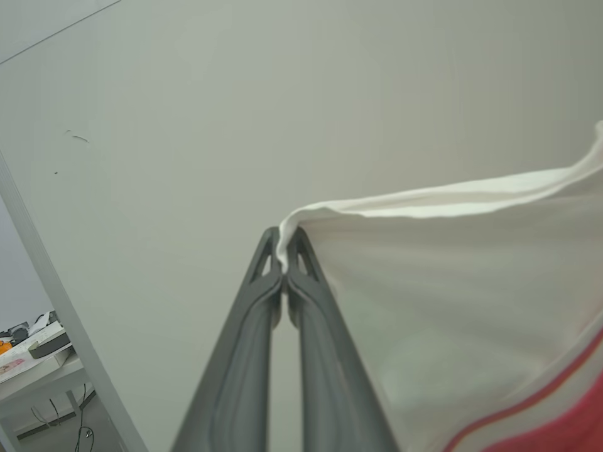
| estimated depth of the pale wall at pixel (x=247, y=112) (m) | 0.354 |
| point (x=486, y=115) / point (x=328, y=17) distance (m) | 0.228 |
| point (x=237, y=191) z-depth (m) | 0.366 |
| nearer the camera, point (x=539, y=116) or point (x=307, y=20) | point (x=307, y=20) |
| camera depth of point (x=70, y=247) (m) | 0.346 |
| point (x=328, y=17) z distance from camera (m) | 0.352 |
| point (x=161, y=304) observed depth (m) | 0.371 |
